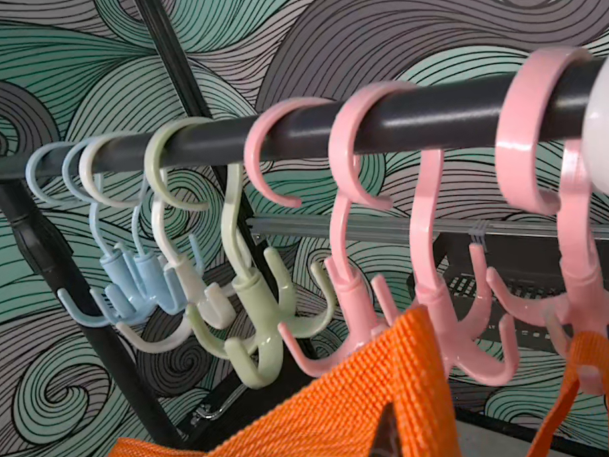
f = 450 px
[request] distance from camera to point x=576, y=15? Roughly is fine.
[reply] 42 cm
[request] distance from camera to point x=443, y=401? Roughly is fine.
[reply] 9 cm
[request] distance from camera to point x=67, y=341? Roughly is fine.
[reply] 83 cm
[request] distance from camera to point x=140, y=14? Roughly is fine.
[reply] 85 cm
[request] distance from camera to point x=54, y=68? Roughly is fine.
[reply] 78 cm
[request] distance from camera to point x=120, y=358? Roughly is fine.
[reply] 54 cm
